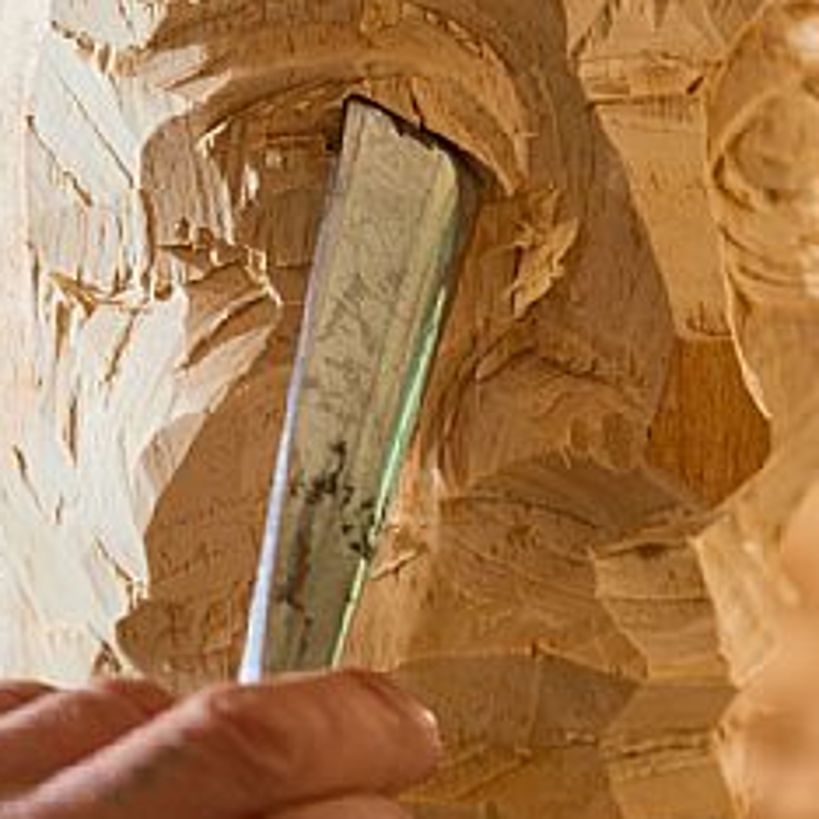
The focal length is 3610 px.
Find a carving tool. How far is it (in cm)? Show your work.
Pixel: (355, 383)
Edges: (285, 670), (411, 131)
Size in the image = sqrt((411 - 285)^2 + (670 - 131)^2) = 554 px
True size ≈ 8.3 cm
Distance from the camera = focal length * true size / size in the image = 3610 * 8.3 / 554 = 54.1 cm
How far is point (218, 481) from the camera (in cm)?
59.5
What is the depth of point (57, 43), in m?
0.601
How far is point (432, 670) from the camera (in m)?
0.640
